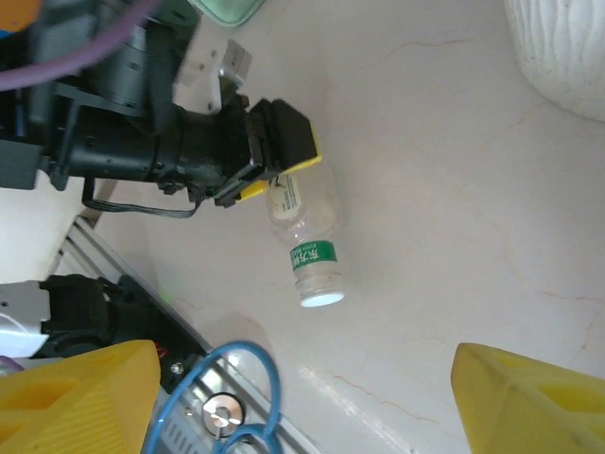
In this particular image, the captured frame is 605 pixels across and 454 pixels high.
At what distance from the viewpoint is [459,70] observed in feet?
1.190

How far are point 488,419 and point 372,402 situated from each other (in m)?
0.275

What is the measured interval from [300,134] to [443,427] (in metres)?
0.261

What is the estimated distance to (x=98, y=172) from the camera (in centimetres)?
22.5

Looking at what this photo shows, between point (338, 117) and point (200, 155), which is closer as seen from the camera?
point (200, 155)

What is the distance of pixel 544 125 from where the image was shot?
0.311 meters

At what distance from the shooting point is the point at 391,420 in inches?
12.44

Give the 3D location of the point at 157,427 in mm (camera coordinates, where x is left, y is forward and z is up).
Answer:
(172, 442, -241)

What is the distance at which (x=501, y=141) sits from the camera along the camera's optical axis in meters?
0.326

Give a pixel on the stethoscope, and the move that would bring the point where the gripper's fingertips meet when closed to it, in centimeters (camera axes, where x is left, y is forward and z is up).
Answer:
(223, 414), offset (8.3, 29.8, -16.6)

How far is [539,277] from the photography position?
28.6cm

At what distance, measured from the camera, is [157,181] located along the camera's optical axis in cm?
25.5

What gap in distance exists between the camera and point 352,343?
13.82 inches

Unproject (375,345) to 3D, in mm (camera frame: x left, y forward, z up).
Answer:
(-69, 339, -108)

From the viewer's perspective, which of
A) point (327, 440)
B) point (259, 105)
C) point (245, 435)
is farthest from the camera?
point (245, 435)

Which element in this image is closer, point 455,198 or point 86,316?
point 455,198

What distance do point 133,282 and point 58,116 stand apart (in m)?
0.377

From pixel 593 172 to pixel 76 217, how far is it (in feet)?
2.482
